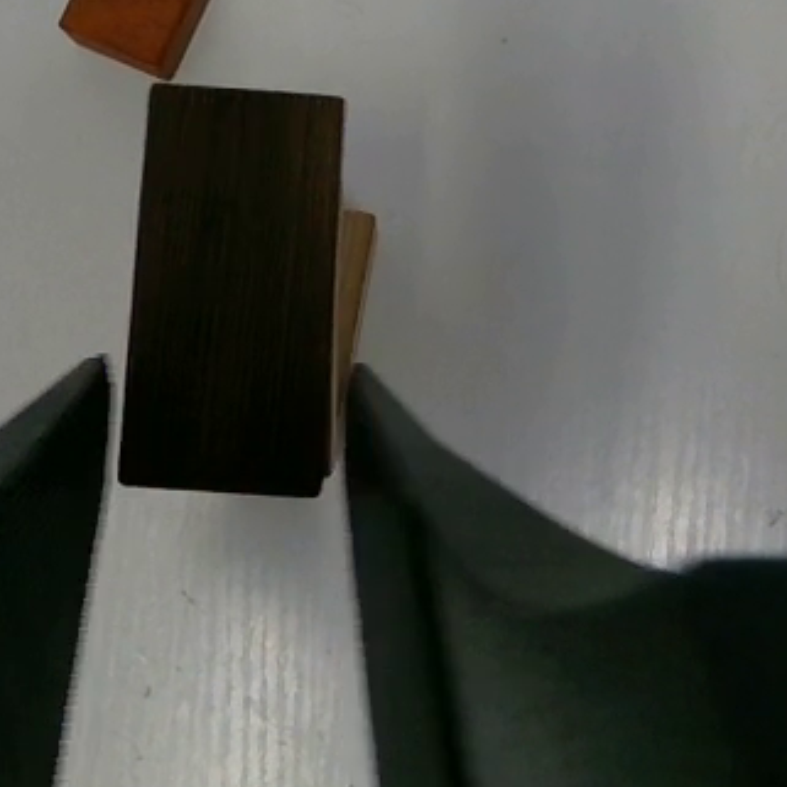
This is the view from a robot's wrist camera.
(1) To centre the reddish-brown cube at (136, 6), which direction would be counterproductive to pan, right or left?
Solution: Right
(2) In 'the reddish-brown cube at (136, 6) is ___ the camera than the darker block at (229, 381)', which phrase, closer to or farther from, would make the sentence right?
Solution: Farther from
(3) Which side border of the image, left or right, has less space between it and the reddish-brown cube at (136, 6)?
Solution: Left
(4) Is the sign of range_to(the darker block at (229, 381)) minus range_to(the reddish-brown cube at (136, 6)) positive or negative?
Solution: Negative
